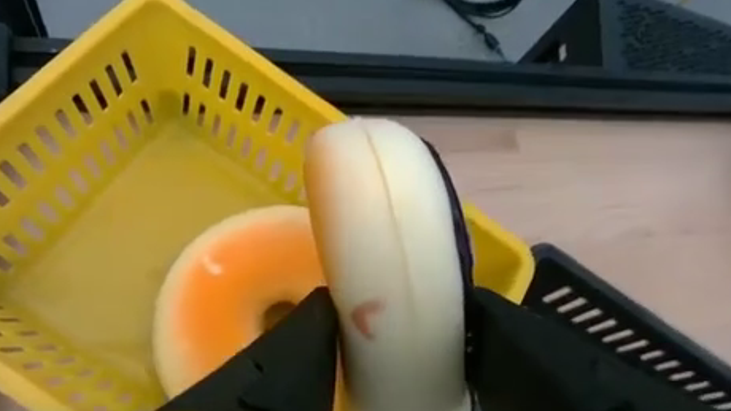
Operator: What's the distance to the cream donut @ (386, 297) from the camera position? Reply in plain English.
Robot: The camera is 91 millimetres from the cream donut @ (386, 297).
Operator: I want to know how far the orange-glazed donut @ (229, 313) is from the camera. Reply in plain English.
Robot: Roughly 163 millimetres from the viewpoint.
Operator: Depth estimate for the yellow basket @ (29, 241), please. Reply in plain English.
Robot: The camera is 169 millimetres from the yellow basket @ (29, 241).
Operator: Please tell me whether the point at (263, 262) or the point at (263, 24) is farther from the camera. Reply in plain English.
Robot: The point at (263, 24) is farther.
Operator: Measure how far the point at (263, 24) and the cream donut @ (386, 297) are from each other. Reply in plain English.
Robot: About 1270 millimetres apart.
